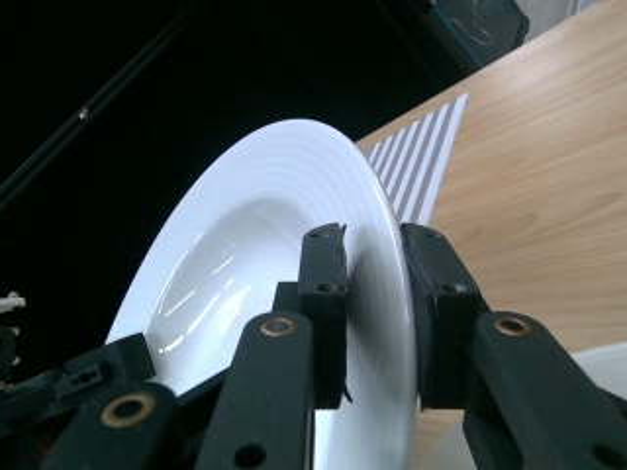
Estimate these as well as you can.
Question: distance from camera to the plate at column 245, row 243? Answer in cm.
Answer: Around 20.0 centimetres.

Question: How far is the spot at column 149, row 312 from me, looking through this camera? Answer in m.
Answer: 0.225 metres or so.

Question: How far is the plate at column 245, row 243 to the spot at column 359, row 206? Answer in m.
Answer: About 0.109 metres.

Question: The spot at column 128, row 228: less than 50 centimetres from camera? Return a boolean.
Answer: False

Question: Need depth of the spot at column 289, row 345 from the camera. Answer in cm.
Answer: 6.5 centimetres from the camera.

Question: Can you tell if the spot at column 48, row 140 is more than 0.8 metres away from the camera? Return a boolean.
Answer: True

